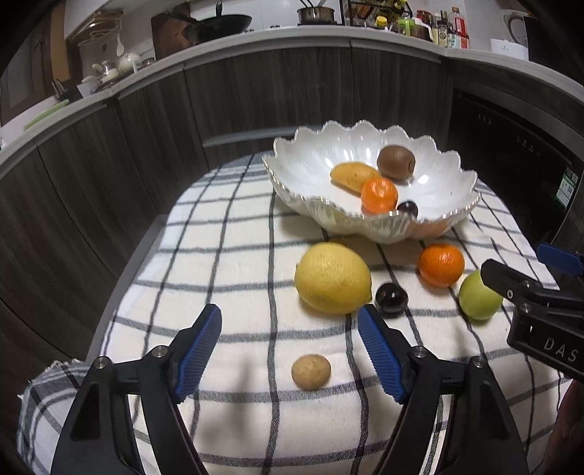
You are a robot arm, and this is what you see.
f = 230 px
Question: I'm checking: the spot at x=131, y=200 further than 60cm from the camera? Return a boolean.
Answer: True

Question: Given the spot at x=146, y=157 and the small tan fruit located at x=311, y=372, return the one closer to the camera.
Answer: The small tan fruit located at x=311, y=372 sits closer.

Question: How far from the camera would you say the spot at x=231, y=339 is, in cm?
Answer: Close to 17.4cm.

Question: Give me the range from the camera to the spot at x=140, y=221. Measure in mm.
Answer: Close to 932mm.

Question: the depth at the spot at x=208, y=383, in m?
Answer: 0.145m.

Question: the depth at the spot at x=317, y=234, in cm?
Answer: About 25.8cm from the camera.

